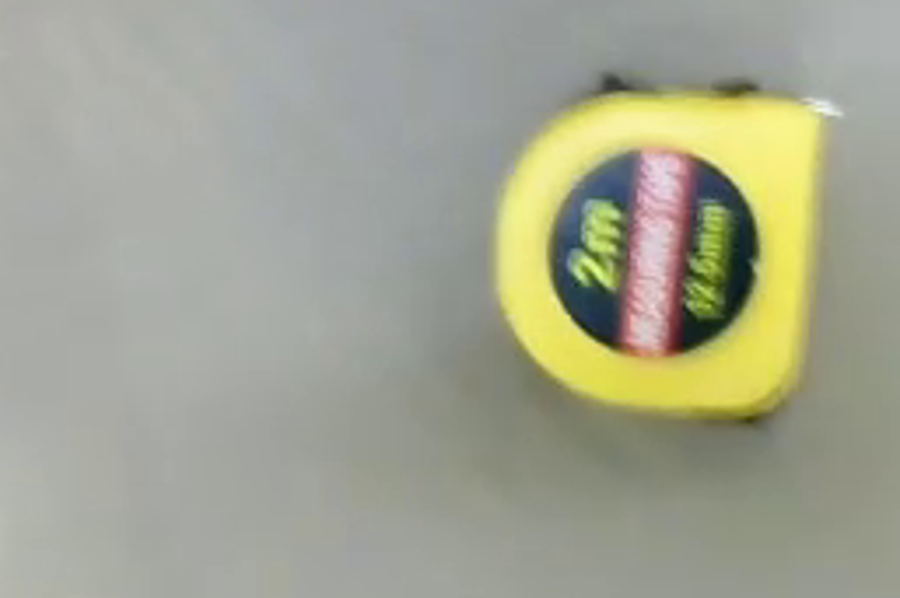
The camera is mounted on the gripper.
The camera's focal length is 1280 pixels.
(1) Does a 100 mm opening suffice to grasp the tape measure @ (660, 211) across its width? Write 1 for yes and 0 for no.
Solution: 1
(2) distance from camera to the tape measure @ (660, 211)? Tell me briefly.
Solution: It's about 229 mm away.
